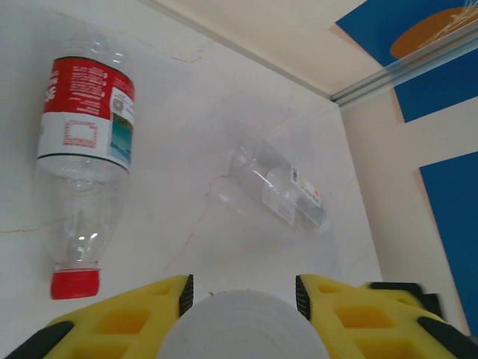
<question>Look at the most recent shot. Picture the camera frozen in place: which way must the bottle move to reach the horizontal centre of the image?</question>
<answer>right</answer>
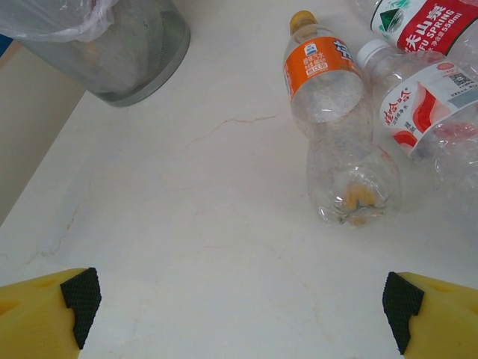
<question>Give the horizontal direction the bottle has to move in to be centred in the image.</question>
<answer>left</answer>
